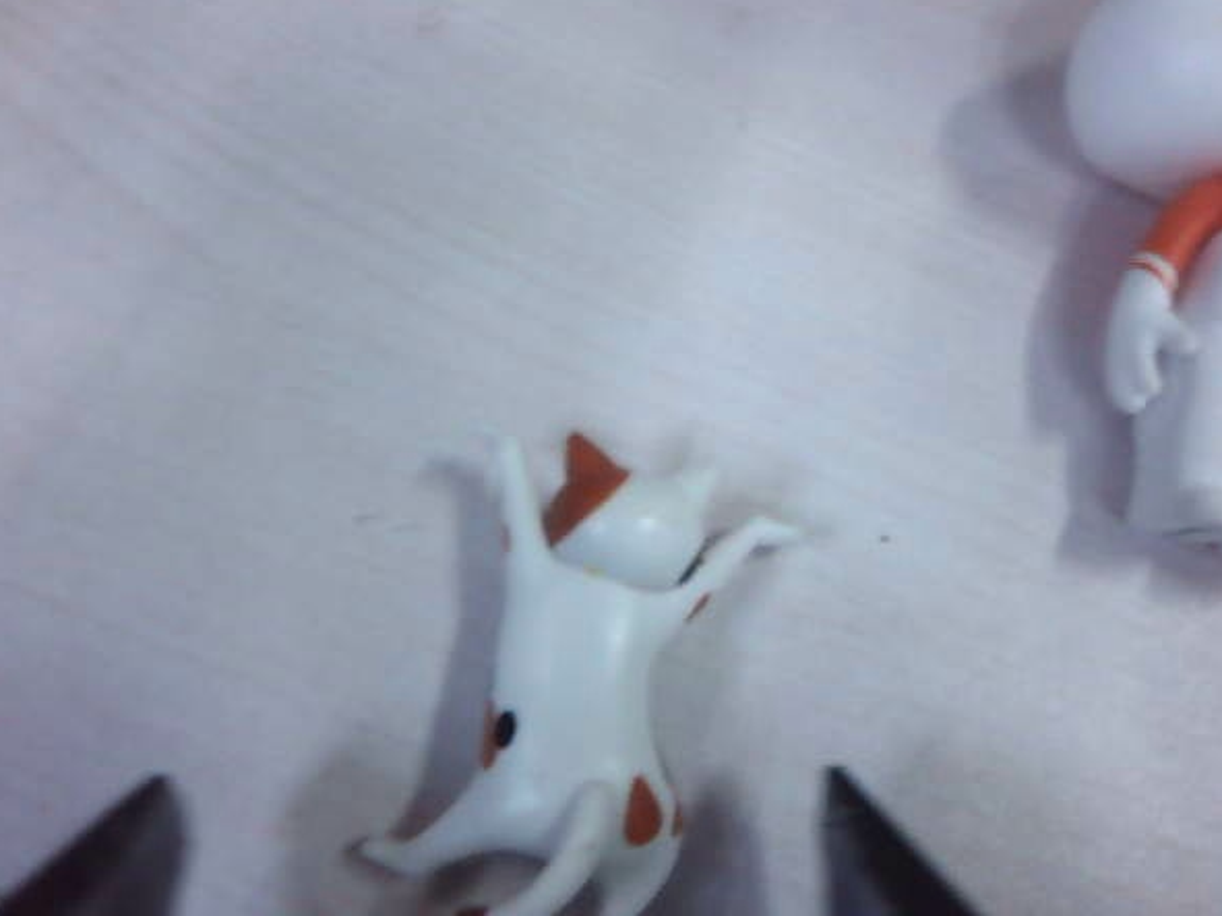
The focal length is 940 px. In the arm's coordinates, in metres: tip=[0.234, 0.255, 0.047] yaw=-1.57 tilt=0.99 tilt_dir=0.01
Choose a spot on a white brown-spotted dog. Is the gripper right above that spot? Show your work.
White brown-spotted dog: at (584, 689)
Going straight down, the gripper lands at: (515, 788)
Error right in the picture ~ 0.007 m
Error up in the picture ~ 0.010 m
Picture right, in the arm's axes = (cos(yaw), sin(yaw)) = (cos(-1.57), sin(-1.57)) = (0.001, -1.000)
Picture up, in the arm's axes = (-sin(yaw), cos(yaw)) = (1.000, 0.001)
Move = error right * picture right + error up * picture up = 0.007 * (0.001, -1.000) + 0.010 * (1.000, 0.001) = (0.010, -0.007) m
Goal = tip + move = (0.234, 0.255) + (0.010, -0.007) = (0.244, 0.248) m
Distance to move = sqrt(0.010**2 + (-0.007)**2) = 0.012 m
Lined up (within 0.02 m)? 0.012 < 0.02, so yes
